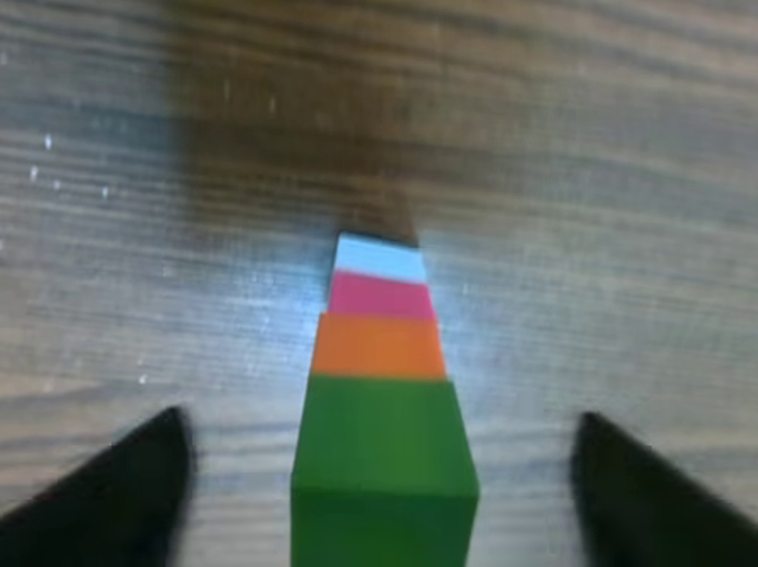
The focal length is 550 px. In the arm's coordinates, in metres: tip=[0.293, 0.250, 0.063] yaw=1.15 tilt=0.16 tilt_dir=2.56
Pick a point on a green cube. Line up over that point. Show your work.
Green cube: pixel (382, 456)
Going straight down, the gripper lands at: (380, 438)
Error right in the picture ≈ 0.000 m
Error up in the picture ≈ 0.008 m (measured in the arm's xy plane; from this camera angle, the point appears below the landing spot)
Picture right, in the arm's axes = (cos(yaw), sin(yaw)) = (cos(1.15), sin(1.15)) = (0.408, 0.913)
Picture up, in the arm's axes = (-sin(yaw), cos(yaw)) = (-0.913, 0.408)
Move = error right × picture right + error up × picture up = 0.000 × (0.408, 0.913) + 0.008 × (-0.913, 0.408) = (-0.007, 0.003) m
New position = tip + move = (0.293, 0.250) + (-0.007, 0.003) = (0.286, 0.253) m
Distance to move = √((-0.007)² + 0.003²) = 0.008 m
Lined up before moving (within 0.02 m)? 0.008 < 0.02, so yes
